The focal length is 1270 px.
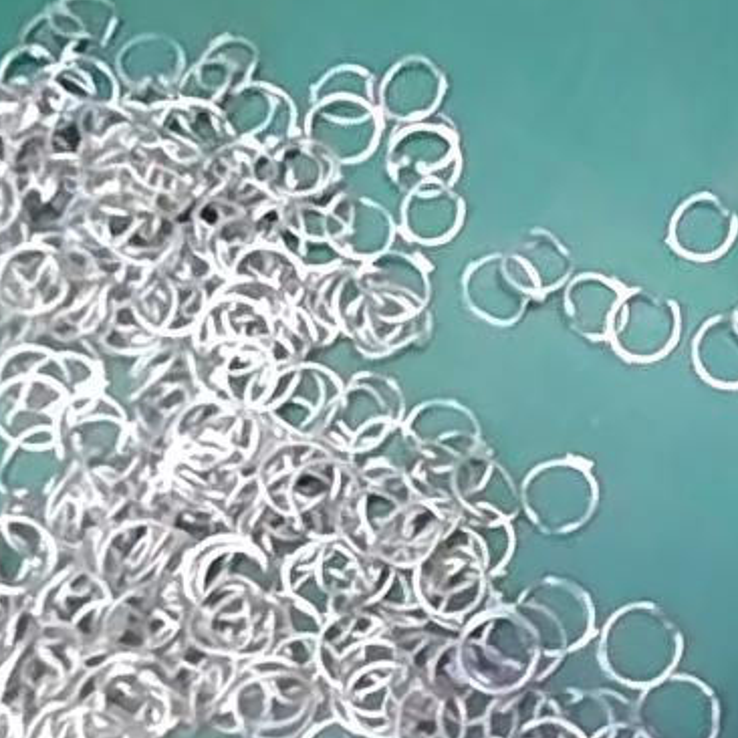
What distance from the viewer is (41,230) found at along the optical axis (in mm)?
371

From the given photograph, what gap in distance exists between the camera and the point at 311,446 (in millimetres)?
343

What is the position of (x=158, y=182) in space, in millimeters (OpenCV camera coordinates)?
(-56, -50, 368)

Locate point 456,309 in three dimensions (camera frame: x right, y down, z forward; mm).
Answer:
(25, -16, 360)

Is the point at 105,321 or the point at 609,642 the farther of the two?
the point at 105,321

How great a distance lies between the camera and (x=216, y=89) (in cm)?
40.0

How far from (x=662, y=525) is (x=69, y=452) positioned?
0.162 meters

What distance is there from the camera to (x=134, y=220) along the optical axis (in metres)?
0.362

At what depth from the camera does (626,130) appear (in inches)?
14.75

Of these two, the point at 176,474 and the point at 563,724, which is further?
the point at 176,474

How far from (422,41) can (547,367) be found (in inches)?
4.54

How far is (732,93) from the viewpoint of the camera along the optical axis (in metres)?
0.374

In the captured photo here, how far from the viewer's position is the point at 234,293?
362 mm

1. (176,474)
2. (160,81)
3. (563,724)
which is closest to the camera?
(563,724)

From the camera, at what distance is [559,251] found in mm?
361

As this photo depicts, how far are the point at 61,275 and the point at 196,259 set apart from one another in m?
0.037

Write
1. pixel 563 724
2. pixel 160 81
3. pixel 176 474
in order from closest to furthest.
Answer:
1. pixel 563 724
2. pixel 176 474
3. pixel 160 81

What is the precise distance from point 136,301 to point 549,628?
0.145m

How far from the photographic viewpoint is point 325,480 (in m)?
0.339

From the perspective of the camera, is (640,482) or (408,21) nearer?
(640,482)

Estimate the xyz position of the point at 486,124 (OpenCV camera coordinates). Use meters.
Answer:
(0.036, -0.072, 0.381)

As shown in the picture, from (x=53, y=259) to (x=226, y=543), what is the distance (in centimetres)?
9.5

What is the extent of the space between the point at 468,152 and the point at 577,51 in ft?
0.158
